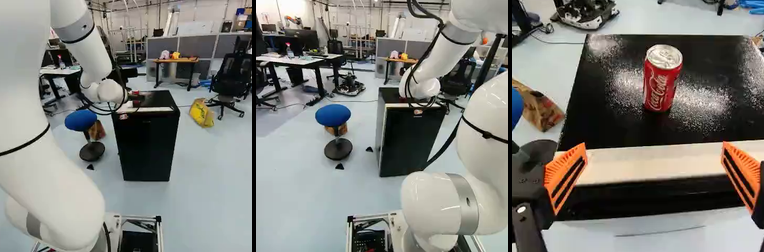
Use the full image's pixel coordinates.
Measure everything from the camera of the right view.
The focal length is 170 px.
How wide do my fingers need to spread to hold the red can at pixel (x=661, y=81) (centimetres)?

About 5.4 centimetres

Quick one: depth of the brown paper bag at pixel (x=536, y=103) (centimetres)?

About 97.6 centimetres

The red can at pixel (x=661, y=81) is how far from the brown paper bag at pixel (x=536, y=103) (centimetres)?

About 98.3 centimetres

wondering how long the red can at pixel (x=661, y=81) is
[centimetres]

About 11.5 centimetres

